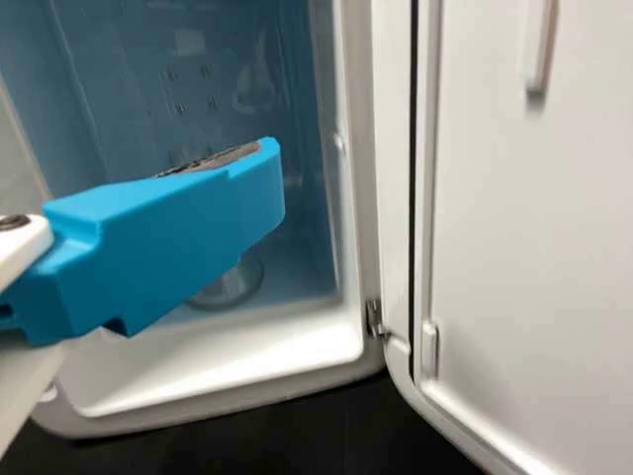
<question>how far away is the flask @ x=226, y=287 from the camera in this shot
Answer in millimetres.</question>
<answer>440 millimetres</answer>
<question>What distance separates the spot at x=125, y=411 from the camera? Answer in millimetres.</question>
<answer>322 millimetres</answer>
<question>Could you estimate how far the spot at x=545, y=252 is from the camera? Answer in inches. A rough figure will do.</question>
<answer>7 inches</answer>
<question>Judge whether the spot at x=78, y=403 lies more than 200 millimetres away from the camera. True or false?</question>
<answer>true</answer>
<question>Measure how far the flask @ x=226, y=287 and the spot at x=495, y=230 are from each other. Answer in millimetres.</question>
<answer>297 millimetres</answer>
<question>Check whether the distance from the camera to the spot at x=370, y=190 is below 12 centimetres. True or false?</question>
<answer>false</answer>
